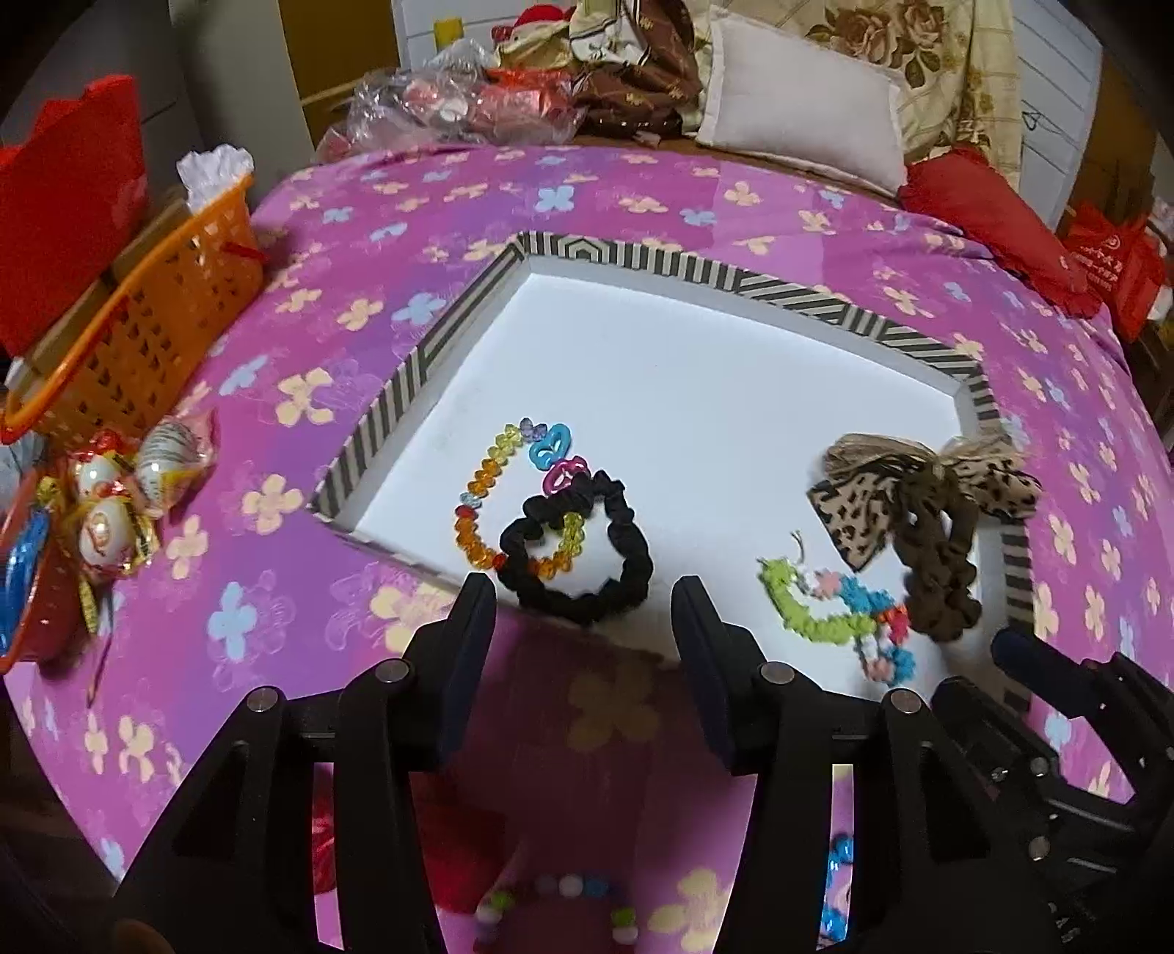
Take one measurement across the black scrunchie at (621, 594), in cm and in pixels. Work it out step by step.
Real size ≈ 5.4 cm
Edges: (546, 496), (597, 621)
Size in pixels = √((597 - 546)² + (621 - 496)²) = 135 px
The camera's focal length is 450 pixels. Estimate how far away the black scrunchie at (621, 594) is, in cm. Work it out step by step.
Distance from the camera = focal length × real size / size in pixels = 450 × 5.4 / 135 = 18.0 cm
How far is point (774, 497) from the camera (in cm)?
20.1
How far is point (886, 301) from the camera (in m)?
0.298
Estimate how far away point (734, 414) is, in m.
0.228
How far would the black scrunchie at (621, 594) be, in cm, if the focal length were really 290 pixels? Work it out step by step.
Distance from the camera = focal length × real size / size in pixels = 290 × 5.4 / 135 = 11.6 cm
